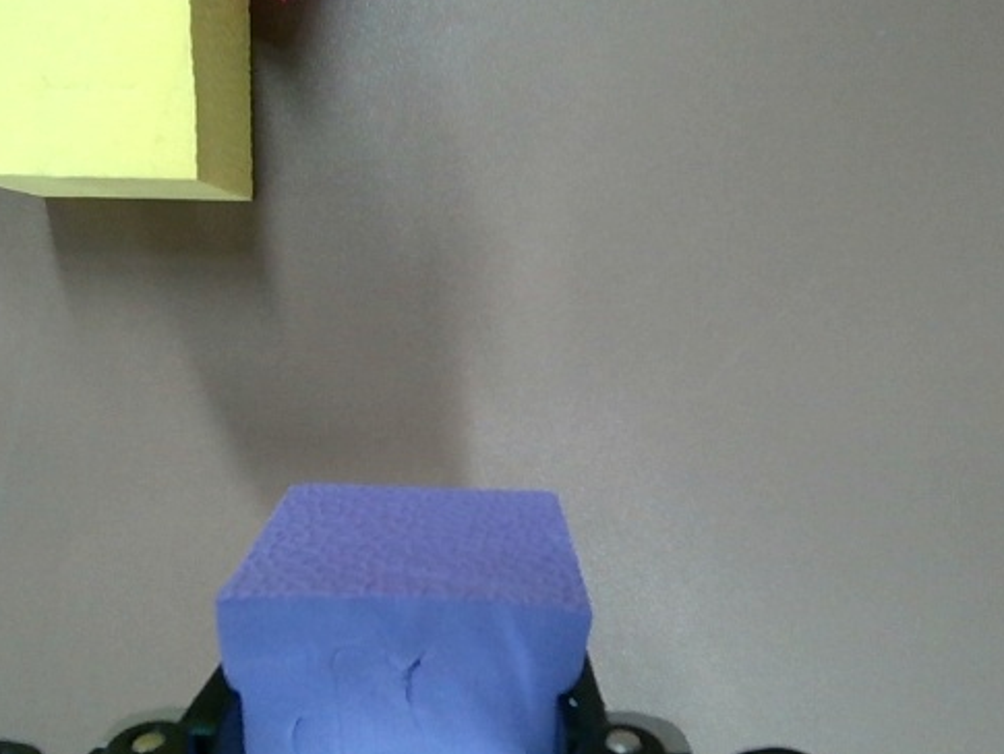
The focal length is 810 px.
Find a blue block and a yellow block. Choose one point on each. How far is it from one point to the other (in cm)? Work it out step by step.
Blue block: at (404, 626), depth ≈ 12.7 cm
Yellow block: at (77, 25), depth ≈ 17.4 cm
Difference across the image ≈ 14.0 cm
Depth difference = 17.4 - 12.7 = 4.7 cm
Straight-line distance = sqrt(difference across the image^2 + depth difference^2) = sqrt(14.0^2 + 4.7^2) = 14.8 cm
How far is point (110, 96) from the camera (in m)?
0.177
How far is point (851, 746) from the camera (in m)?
0.276
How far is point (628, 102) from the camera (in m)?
0.239
